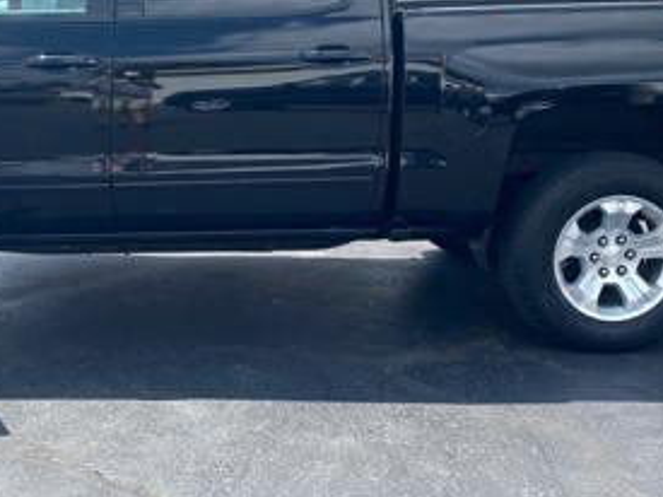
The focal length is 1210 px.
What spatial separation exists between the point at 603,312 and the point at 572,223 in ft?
1.48

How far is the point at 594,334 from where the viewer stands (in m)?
5.83

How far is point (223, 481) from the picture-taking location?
14.0 ft

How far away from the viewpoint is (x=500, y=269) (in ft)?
19.1

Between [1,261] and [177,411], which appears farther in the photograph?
[1,261]

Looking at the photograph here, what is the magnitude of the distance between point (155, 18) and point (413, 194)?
4.66ft

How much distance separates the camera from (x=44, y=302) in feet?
20.9

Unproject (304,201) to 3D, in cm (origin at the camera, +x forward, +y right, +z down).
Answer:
(554, -12, -21)

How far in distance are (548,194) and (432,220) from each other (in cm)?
54

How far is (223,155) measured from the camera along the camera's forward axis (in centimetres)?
538

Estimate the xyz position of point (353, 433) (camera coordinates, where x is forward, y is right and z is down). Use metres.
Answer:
(4.77, 0.08, 0.71)

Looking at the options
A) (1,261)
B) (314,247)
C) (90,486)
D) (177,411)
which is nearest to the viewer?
(90,486)

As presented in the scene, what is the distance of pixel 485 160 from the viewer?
565cm

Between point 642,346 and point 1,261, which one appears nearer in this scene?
point 642,346

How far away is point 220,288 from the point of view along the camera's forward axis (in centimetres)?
677

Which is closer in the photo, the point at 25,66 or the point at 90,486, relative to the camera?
the point at 90,486

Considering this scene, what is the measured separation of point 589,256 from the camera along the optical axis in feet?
19.2

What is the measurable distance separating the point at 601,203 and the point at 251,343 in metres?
1.74

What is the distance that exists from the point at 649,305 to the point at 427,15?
1695 mm

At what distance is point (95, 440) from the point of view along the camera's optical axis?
456 centimetres

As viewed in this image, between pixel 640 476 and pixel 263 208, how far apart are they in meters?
1.97

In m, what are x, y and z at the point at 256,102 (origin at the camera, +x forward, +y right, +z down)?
(5.35, -0.33, -0.65)

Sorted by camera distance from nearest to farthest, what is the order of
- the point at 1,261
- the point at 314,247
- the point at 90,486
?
the point at 90,486
the point at 314,247
the point at 1,261
